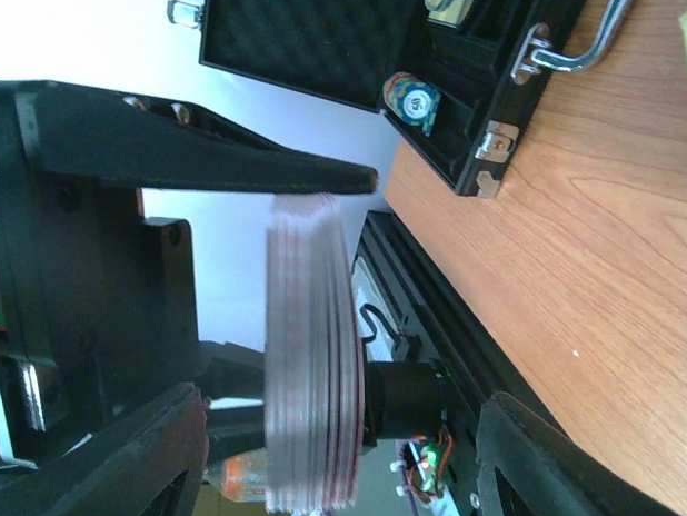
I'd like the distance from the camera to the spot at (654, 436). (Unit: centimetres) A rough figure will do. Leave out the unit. 20
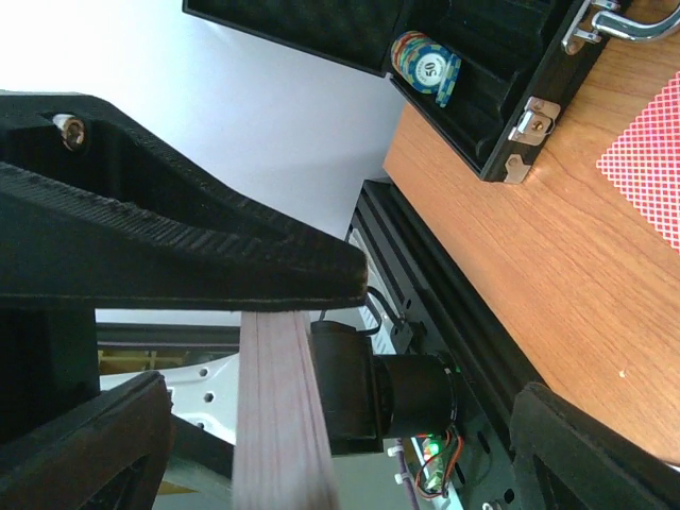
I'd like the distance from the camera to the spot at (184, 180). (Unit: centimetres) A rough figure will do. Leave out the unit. 9
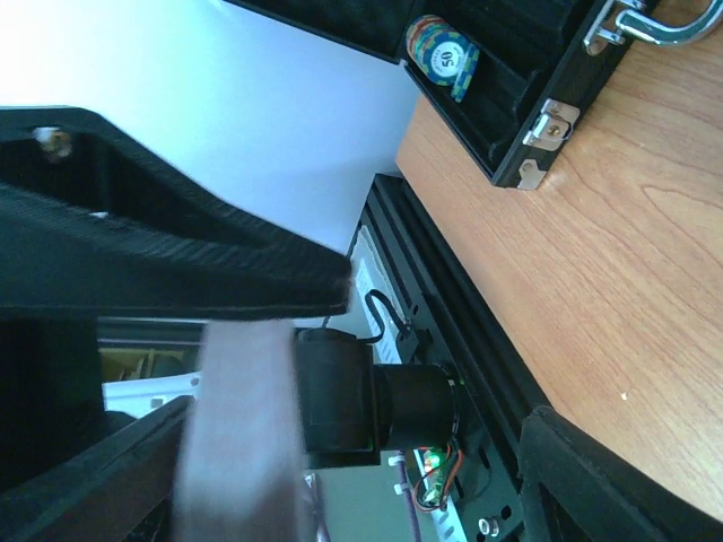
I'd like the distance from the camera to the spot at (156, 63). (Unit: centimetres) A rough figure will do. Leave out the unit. 42
